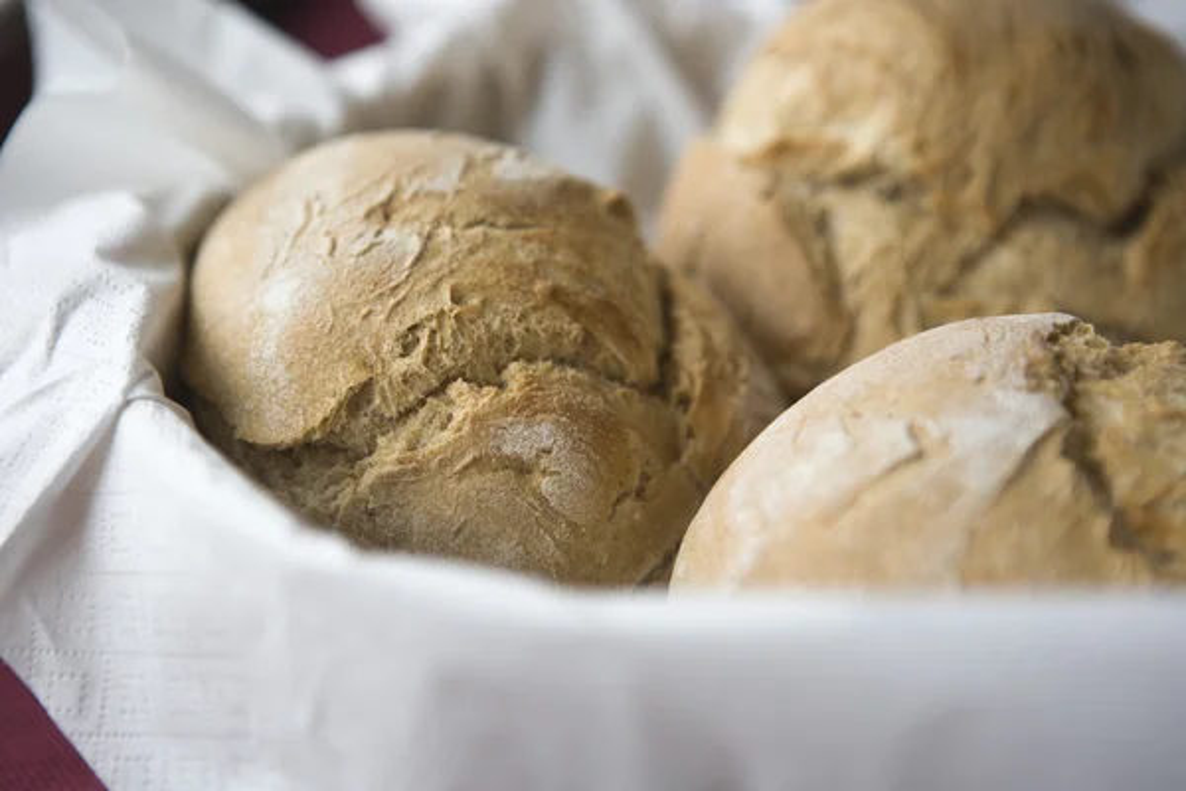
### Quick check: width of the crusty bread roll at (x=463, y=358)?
Approximately 9.5 cm.

